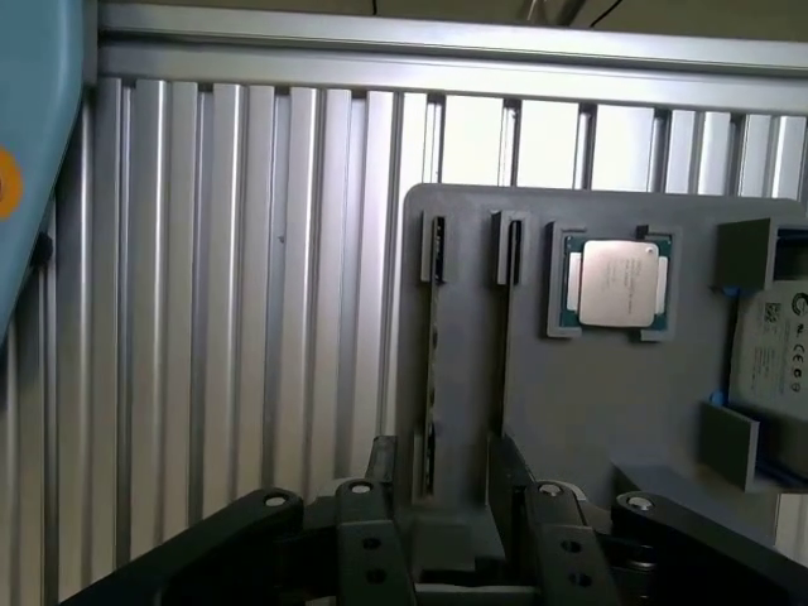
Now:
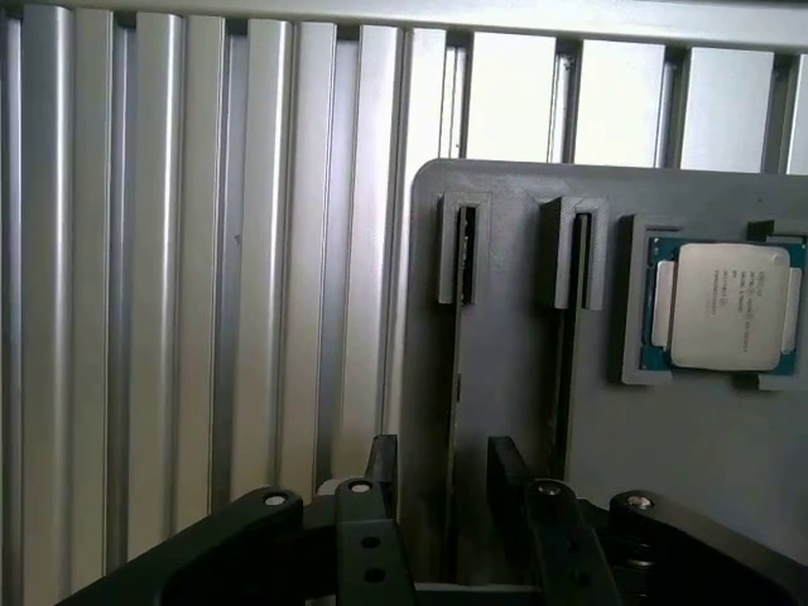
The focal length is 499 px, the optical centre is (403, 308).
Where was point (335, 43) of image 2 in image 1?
[350, 103]
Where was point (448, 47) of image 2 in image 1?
[429, 104]
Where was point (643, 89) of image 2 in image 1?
[563, 133]
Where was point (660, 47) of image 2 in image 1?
[575, 104]
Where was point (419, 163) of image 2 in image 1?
[408, 186]
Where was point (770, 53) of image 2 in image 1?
[651, 108]
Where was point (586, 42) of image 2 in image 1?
[524, 101]
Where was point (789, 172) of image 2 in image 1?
[666, 190]
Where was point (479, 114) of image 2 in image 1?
[449, 151]
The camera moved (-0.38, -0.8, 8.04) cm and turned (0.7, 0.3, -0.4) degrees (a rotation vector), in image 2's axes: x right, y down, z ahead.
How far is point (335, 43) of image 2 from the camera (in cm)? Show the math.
Match in image 1: (350, 103)
Lens distortion: small
With the camera's turn undone = (350, 103) rotated by (-0.7, -0.3, 0.4) degrees = (349, 110)
Parallax in y = 110 - 43 = 67 px
Pixels from centre = 110 - 308 = -198 px
Depth = (focal length × move down - pixels from centre × move ahead) / parallax = (499 × (-0.8) - (-198) × 8.04) / 67 = (-399.2 - (-1591.92)) / 67 = 1192.72 / 67 = 17.8 cm
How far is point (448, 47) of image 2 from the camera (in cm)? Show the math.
Match in image 1: (429, 104)
Lens distortion: small
With the camera's turn undone = (429, 104) rotated by (-0.7, -0.3, 0.4) degrees = (428, 111)
Parallax in y = 111 - 47 = 64 px
Pixels from centre = 111 - 308 = -197 px
Depth = (focal length × move down - pixels from centre × move ahead) / parallax = (499 × (-0.8) - (-197) × 8.04) / 64 = (-399.2 - (-1583.88)) / 64 = 1184.68 / 64 = 18.5 cm
